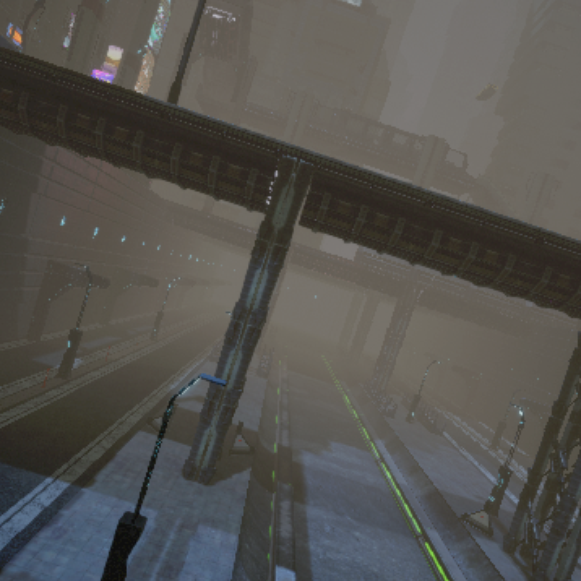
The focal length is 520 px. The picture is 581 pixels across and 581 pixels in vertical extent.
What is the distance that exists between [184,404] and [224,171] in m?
14.4

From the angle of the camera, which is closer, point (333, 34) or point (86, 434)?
point (86, 434)

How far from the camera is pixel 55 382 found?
80.1ft

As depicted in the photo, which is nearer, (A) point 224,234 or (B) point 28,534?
(B) point 28,534

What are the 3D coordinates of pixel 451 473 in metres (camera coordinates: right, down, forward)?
(9.91, 11.26, 31.27)

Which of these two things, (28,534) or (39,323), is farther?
(39,323)

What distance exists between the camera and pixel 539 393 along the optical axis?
47.9 meters

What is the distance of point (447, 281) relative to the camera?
5285 cm

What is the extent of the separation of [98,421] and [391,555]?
43.0 ft

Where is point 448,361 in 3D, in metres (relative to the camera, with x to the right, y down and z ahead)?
(22.43, 10.17, 73.26)

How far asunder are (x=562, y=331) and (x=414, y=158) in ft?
93.8

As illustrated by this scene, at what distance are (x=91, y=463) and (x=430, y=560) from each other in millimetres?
13665

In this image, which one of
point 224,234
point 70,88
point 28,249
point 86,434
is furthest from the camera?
point 224,234

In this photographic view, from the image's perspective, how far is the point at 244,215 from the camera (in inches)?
3054

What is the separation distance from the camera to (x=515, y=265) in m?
18.1

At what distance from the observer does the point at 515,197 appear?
259ft

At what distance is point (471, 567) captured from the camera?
20226mm

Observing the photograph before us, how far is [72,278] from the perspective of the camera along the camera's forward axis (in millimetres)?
30370

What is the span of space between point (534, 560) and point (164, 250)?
47.4 meters

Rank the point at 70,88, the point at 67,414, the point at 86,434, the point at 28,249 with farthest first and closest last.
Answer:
the point at 28,249 > the point at 67,414 > the point at 86,434 > the point at 70,88

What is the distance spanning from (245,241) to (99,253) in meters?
17.7

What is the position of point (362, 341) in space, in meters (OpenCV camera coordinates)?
(10.26, 7.42, 73.49)

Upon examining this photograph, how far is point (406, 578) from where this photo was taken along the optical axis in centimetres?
1853
